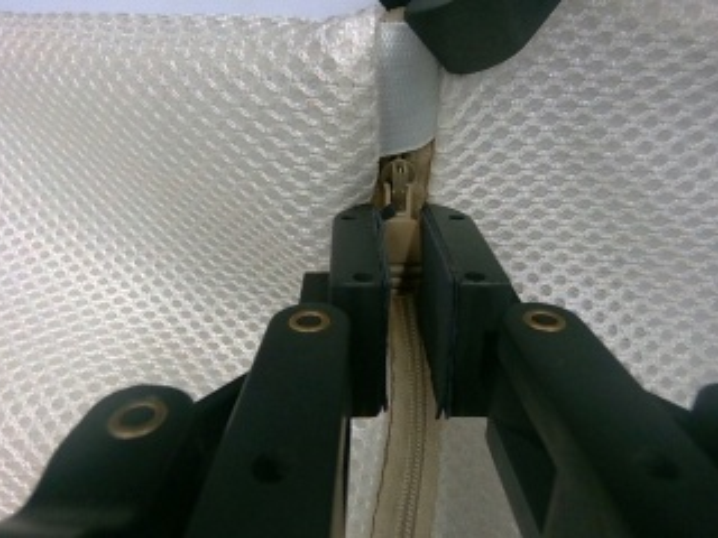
**Question:** I need to know if pixel (344, 34) is closer than 0.22 m to the camera.
**Answer:** Yep

**Question:** How far from pixel (344, 34) is the beige zipper tape at (407, 413) in m?
**Answer:** Roughly 0.084 m in a straight line.

**Question:** What is the Euclidean distance between pixel (292, 182) and pixel (256, 196) in m?
**Answer:** roughly 0.011 m

**Question:** is the beige zipper tape at (407, 413) behind pixel (57, 386) depth-wise
**Answer:** Nope

**Question:** Which would the camera see as farther away: pixel (229, 223) or pixel (409, 50)?
**Answer:** Pixel (229, 223), I'd say.

**Question:** Between pixel (57, 386) and pixel (68, 411), how far is it in m?
**Answer:** About 0.009 m.

**Question:** If I'm looking through this camera, how far away is pixel (292, 182) in m?
**Answer:** The camera is 0.124 m from pixel (292, 182).

